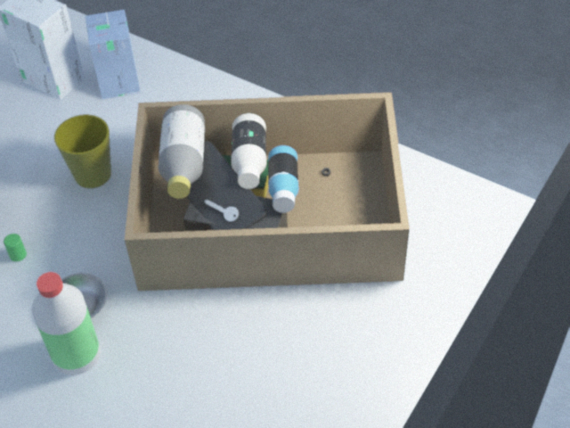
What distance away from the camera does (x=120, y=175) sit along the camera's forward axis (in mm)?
1513

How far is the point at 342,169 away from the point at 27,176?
497 mm

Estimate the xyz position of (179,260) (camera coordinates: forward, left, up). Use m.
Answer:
(1.318, 0.145, -0.064)

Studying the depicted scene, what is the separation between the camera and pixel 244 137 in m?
1.386

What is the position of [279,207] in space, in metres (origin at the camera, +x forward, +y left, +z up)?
(1.332, 0.008, 0.009)

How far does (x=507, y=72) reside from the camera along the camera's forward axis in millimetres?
2888

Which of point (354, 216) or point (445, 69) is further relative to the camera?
point (445, 69)

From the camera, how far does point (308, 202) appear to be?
1462 mm

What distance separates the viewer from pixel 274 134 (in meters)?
1.488

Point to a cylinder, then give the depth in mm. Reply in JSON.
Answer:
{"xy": [14, 247], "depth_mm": 1384}

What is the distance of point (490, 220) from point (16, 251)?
2.290ft

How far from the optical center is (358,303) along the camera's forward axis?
1.347m

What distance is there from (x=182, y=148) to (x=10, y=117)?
421 millimetres

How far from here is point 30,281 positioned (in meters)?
1.389

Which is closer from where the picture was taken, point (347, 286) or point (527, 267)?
point (527, 267)

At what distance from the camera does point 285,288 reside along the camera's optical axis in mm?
1367

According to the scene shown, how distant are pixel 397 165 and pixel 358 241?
13.2 cm

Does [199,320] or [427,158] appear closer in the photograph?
[199,320]

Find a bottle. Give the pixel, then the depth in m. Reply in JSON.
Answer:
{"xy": [248, 149], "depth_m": 1.366}
